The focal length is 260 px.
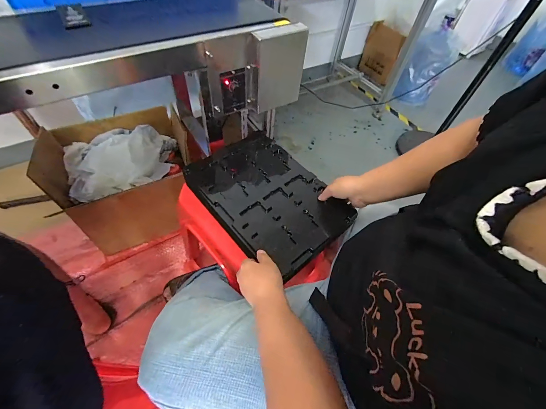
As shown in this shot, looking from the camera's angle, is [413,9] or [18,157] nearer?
[18,157]

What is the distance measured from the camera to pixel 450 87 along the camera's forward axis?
69.80 inches

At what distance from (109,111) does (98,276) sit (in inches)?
23.96

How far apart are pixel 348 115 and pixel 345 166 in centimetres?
40.3

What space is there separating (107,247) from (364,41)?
201.0cm

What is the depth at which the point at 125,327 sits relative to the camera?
0.828 metres

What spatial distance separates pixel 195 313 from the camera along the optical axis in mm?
404

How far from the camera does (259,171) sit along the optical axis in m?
0.596

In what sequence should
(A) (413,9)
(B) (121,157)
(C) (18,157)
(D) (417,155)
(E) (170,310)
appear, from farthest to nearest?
1. (A) (413,9)
2. (C) (18,157)
3. (B) (121,157)
4. (E) (170,310)
5. (D) (417,155)

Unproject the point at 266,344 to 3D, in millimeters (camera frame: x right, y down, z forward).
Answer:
(-8, 166, 305)

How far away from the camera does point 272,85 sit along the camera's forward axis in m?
0.615

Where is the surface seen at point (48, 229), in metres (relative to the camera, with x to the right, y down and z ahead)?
(-0.898, 0.101, 1.030)

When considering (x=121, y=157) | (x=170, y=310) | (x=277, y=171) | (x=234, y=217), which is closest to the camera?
(x=170, y=310)

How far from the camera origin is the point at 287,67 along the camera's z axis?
594mm

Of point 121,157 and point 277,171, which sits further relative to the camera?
point 121,157

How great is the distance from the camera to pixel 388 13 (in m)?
1.671

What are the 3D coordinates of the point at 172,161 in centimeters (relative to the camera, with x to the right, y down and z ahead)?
(-37.6, -16.2, 96.5)

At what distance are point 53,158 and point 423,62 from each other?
1.867 meters

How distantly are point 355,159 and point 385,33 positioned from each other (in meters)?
0.997

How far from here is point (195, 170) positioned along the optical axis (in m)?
0.583

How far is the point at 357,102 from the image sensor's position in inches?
65.81

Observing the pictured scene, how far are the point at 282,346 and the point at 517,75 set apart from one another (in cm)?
275.9

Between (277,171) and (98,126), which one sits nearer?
(277,171)
